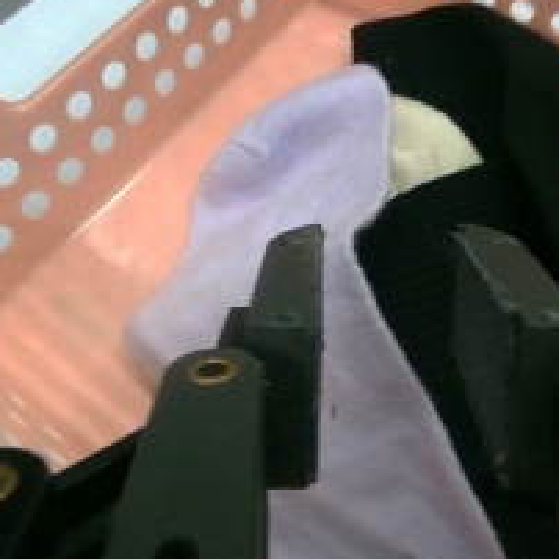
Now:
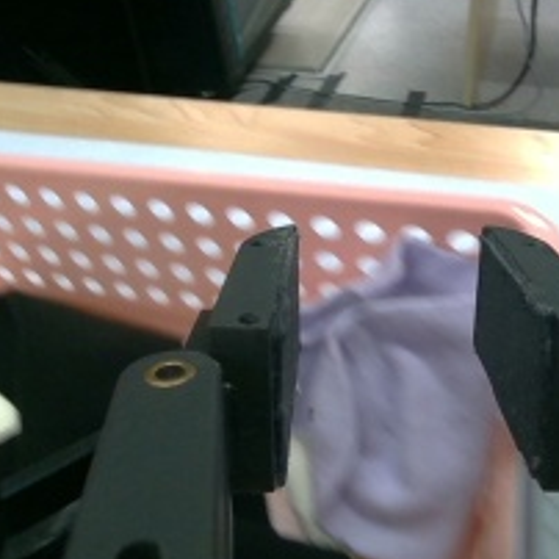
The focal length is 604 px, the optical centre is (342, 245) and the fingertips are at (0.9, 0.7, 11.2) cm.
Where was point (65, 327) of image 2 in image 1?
[536, 63]
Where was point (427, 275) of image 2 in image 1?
out of view
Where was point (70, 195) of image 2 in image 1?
out of view
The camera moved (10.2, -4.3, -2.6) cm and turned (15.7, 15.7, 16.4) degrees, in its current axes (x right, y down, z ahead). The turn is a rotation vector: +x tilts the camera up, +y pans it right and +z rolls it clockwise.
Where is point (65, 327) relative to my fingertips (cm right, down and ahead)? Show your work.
Same point in image 1: (536, 63)
Lens distortion: small
With the camera's turn undone = (536, 63) rotated by (-15.7, -15.7, -16.4) degrees = (329, 216)
Shift in x = 329 − 65 = 264 px
Pixels from centre = 329 − 342 = -13 px
Depth = (focal length × move right − pixels from centre × move ahead) ÷ shift = (604 × 10.2 − (-13) × (-2.6)) ÷ 264 = (6160.8 − 33.8) ÷ 264 = 6127 ÷ 264 = 23.2 cm
Right of the camera = (x − centre x) × depth ÷ focal length = (65 − 342) × 23.2 ÷ 604 = -10.6 cm
Down from the camera = (y − centre y) × depth ÷ focal length = (327 − 245) × 23.2 ÷ 604 = 3.1 cm
Offset = (right, down, depth) − fingertips = (-10.6, 3.1, 23.2) − (0.9, 0.7, 11.2) = (-11.5, 2.4, 12.0) cm
Between the fingers? no
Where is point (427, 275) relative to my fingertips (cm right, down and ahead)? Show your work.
Same point in image 1: out of view, so can't triangulate
Depth by eye ≈ 17.9 cm
Right of the camera = (x − centre x) × depth ÷ focal length = (427 − 342) × 17.9 ÷ 604 = 2.5 cm
Down from the camera = (y − centre y) × depth ÷ focal length = (275 − 245) × 17.9 ÷ 604 = 0.9 cm
Offset = (right, down, depth) − fingertips = (2.5, 0.9, 17.9) − (0.9, 0.7, 11.2) = (1.6, 0.2, 6.7) cm
Between the fingers? no
